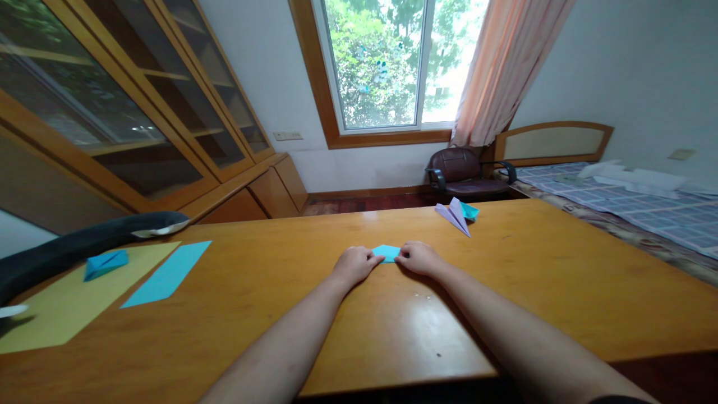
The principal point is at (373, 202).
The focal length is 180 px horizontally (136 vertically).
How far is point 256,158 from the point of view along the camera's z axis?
1.345 meters

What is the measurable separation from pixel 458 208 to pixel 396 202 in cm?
142.4

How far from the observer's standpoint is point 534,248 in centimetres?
44.1

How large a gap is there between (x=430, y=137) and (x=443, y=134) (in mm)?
118

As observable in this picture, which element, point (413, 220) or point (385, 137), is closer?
point (413, 220)

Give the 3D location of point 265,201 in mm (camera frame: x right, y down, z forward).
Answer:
(-725, -6, 1178)

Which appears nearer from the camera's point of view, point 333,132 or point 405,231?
point 405,231

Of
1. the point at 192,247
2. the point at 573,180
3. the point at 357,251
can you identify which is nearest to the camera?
the point at 357,251

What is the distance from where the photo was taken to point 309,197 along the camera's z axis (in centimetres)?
202.0

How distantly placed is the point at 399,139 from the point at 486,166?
89.4cm

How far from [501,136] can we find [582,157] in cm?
93.8

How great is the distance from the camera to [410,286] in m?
0.376

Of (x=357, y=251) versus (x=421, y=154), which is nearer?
(x=357, y=251)

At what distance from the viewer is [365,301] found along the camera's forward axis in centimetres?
34.9

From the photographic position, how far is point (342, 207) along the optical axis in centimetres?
194.3

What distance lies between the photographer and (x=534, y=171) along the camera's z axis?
1.626 metres

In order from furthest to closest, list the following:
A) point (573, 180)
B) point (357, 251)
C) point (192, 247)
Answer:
point (573, 180) → point (192, 247) → point (357, 251)

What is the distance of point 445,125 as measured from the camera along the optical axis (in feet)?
5.154

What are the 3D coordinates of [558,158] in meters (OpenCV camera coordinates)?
(1.811, -0.559, 1.711)

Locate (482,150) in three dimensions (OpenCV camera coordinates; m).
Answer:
(1.039, -0.651, 1.677)

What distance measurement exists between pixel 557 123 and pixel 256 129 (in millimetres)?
2508

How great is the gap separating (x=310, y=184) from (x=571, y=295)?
6.576ft

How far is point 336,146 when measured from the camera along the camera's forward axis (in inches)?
65.04
